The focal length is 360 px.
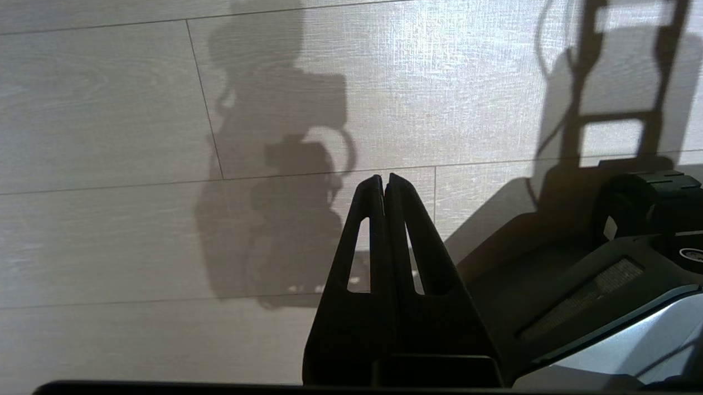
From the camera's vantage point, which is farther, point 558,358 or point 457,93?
point 457,93

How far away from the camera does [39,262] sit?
1.783ft

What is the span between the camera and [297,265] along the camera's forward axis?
0.537 m

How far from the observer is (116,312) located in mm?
580

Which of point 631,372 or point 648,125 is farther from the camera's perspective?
point 648,125

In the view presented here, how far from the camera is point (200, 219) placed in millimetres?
510

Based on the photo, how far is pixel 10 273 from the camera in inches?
21.74

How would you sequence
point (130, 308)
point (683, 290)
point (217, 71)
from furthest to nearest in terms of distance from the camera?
1. point (130, 308)
2. point (217, 71)
3. point (683, 290)

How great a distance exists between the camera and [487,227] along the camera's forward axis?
0.507 meters

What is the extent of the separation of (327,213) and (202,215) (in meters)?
0.176

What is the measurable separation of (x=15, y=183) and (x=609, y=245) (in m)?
0.717

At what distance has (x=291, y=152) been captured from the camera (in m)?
0.470

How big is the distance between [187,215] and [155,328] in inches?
9.04

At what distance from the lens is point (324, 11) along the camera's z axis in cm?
40.5

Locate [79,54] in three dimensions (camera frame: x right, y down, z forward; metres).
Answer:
(-0.322, -0.170, 0.427)

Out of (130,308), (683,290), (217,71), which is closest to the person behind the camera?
(683,290)

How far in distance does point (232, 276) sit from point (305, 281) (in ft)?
0.365

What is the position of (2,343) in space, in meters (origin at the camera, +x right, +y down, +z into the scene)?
(-0.592, 0.248, 0.610)

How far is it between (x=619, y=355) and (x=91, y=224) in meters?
0.636

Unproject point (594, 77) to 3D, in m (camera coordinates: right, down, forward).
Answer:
(0.288, -0.142, 0.425)

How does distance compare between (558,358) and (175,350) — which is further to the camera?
(175,350)

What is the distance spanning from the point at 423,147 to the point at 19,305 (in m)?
0.681

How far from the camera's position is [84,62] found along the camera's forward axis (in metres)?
0.430
